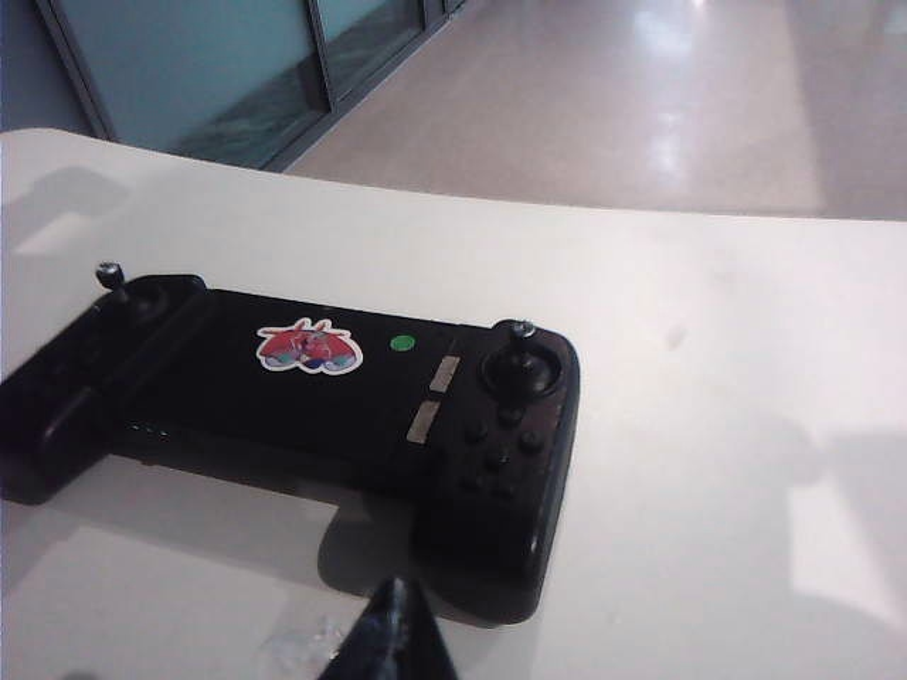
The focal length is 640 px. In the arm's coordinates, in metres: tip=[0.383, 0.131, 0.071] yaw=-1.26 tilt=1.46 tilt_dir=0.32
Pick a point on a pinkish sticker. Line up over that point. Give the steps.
Pinkish sticker: pixel (319, 347)
Where the gripper would land: below the image
Offset right in the image ≈ -0.057 m
Offset up in the image ≈ 0.153 m
Image right, in the arm's axes = (cos(yaw), sin(yaw)) = (cos(-1.26), sin(-1.26)) = (0.306, -0.952)
Image up, in the arm's axes = (-sin(yaw), cos(yaw)) = (0.952, 0.306)
Move = offset right × image right + offset up × image up = -0.057 × (0.306, -0.952) + 0.153 × (0.952, 0.306) = (0.128, 0.101) m
New position = tip + move = (0.383, 0.131) + (0.128, 0.101) = (0.511, 0.232) m
Distance to move = √(0.128² + 0.101²) = 0.163 m
Lined up to begin with (within 0.02 m)? 0.163 ≥ 0.02, so no
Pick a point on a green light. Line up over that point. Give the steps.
Green light: pixel (401, 343)
Where the gripper would land: below the image
Offset right in the image ≈ -0.023 m
Offset up in the image ≈ 0.152 m
Image right, in the arm's axes = (cos(yaw), sin(yaw)) = (cos(-1.26), sin(-1.26)) = (0.306, -0.952)
Image up, in the arm's axes = (-sin(yaw), cos(yaw)) = (0.952, 0.306)
Move = offset right × image right + offset up × image up = -0.023 × (0.306, -0.952) + 0.152 × (0.952, 0.306) = (0.138, 0.068) m
New position = tip + move = (0.383, 0.131) + (0.138, 0.068) = (0.521, 0.199) m
Distance to move = √(0.138² + 0.068²) = 0.154 m
Lined up to begin with (within 0.02 m)? 0.154 ≥ 0.02, so no
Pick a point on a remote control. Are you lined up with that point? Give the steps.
Remote control: pixel (448, 418)
Where the gripper would land: below the image
Offset right in the image ≈ -0.002 m
Offset up in the image ≈ 0.101 m
Image right, in the arm's axes = (cos(yaw), sin(yaw)) = (cos(-1.26), sin(-1.26)) = (0.306, -0.952)
Image up, in the arm's axes = (-sin(yaw), cos(yaw)) = (0.952, 0.306)
Move = offset right × image right + offset up × image up = -0.002 × (0.306, -0.952) + 0.101 × (0.952, 0.306) = (0.096, 0.033) m
New position = tip + move = (0.383, 0.131) + (0.096, 0.033) = (0.479, 0.164) m
Distance to move = √(0.096² + 0.033²) = 0.102 m
Lined up (within 0.02 m)? 0.102 ≥ 0.02, so no
